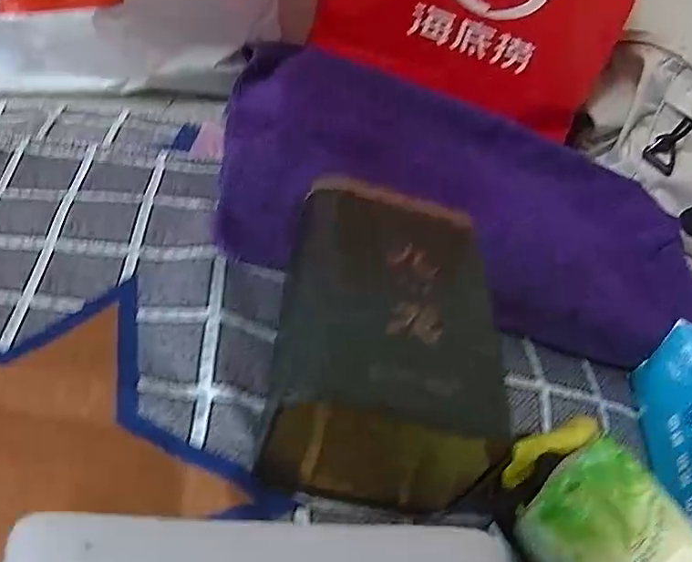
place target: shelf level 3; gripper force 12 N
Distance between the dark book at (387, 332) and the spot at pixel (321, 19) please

About 12.2 inches, straight-line.

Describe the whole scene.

A dark, box-like item with Chinese characters on it sits on a grey and white checked fabric, in front of a long purple cloth item. A red bag with white writing is behind, and a blue package and a green and white item are at the right. An orange-brown shape with a blue edge is at the left, and a pale rounded edge shows at the bottom.

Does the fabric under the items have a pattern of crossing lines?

Yes, pale crossing lines.

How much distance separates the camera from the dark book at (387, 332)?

Estimated at 7.3 inches.

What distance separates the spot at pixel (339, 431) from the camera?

6.6 inches from the camera.

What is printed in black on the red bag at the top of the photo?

The printing is white, not black; it's Chinese characters.

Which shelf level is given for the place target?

Level 3

